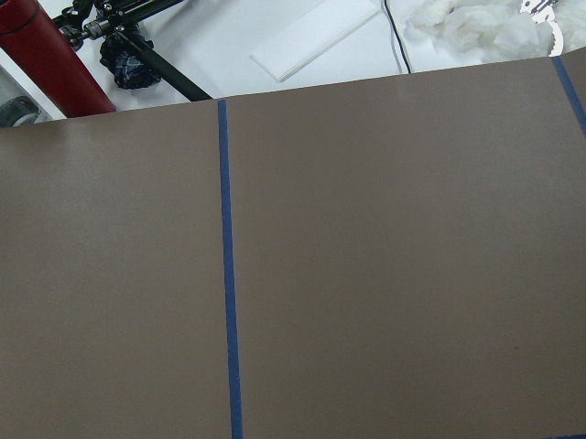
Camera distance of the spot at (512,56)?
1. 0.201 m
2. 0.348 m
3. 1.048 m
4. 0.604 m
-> 4. 0.604 m
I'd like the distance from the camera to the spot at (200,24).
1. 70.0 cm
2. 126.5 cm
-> 1. 70.0 cm
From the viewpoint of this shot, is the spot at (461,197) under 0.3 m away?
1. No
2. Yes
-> 1. No
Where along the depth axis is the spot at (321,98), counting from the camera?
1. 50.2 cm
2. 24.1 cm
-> 1. 50.2 cm
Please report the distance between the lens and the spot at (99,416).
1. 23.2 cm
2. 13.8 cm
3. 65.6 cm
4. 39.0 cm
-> 4. 39.0 cm
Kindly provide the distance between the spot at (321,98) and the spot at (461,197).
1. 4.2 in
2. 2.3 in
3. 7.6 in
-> 3. 7.6 in
